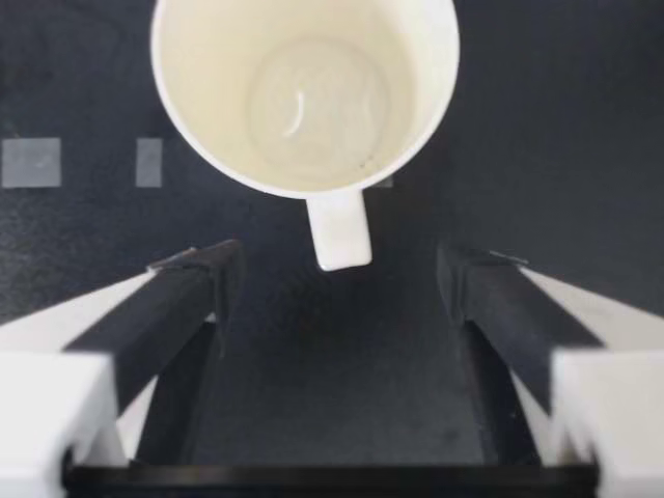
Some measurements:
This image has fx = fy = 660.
Prompt: Depth to pixel 31,164, please.
[1] 5.3cm
[2] 25.6cm
[3] 15.2cm
[4] 9.0cm
Response: 2

Prompt: Is the gap between the camera and pixel 368,325 smaller than 20cm?
[1] No
[2] Yes
Response: 1

Prompt: distance from camera to pixel 92,33?
[1] 73.7cm
[2] 43.3cm
[3] 25.4cm
Response: 3

Prompt: What is the direct line distance between pixel 333,445 and pixel 524,190?
[1] 39.9cm
[2] 71.6cm
[3] 22.2cm
[4] 12.4cm
Response: 4

Prompt: i need the depth for pixel 333,445
[1] 36.2cm
[2] 25.8cm
[3] 18.4cm
Response: 2

Prompt: Could you estimate how far pixel 524,190 is from the camera?
[1] 49.9cm
[2] 12.9cm
[3] 25.4cm
Response: 3

Prompt: Tell me if pixel 259,273 is nearer to the camera than 20cm.
[1] Yes
[2] No
Response: 2

Prompt: Can you tell how far pixel 249,135 is from the camera?
[1] 49.3cm
[2] 24.4cm
[3] 99.4cm
[4] 200.4cm
Response: 2

